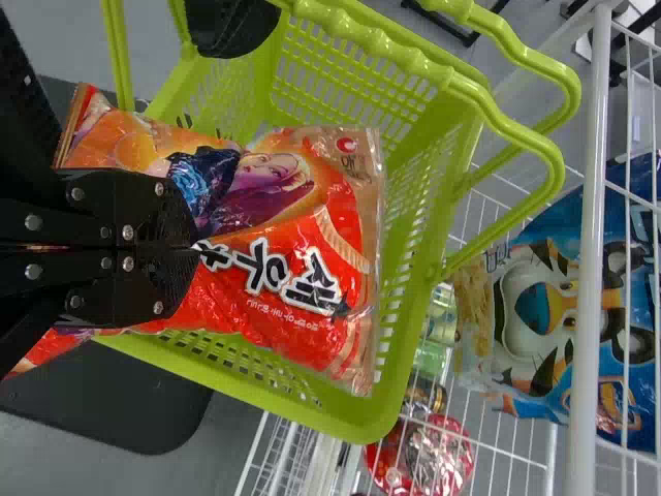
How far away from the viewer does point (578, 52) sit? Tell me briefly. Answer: Point (578, 52) sits 200.9 cm from the camera.
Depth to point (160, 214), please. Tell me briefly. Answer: The depth of point (160, 214) is 15.1 cm.
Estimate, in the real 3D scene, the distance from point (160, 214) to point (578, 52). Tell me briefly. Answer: The estimated distance from point (578, 52) to point (160, 214) is 245.0 cm.
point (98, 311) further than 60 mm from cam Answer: Yes.
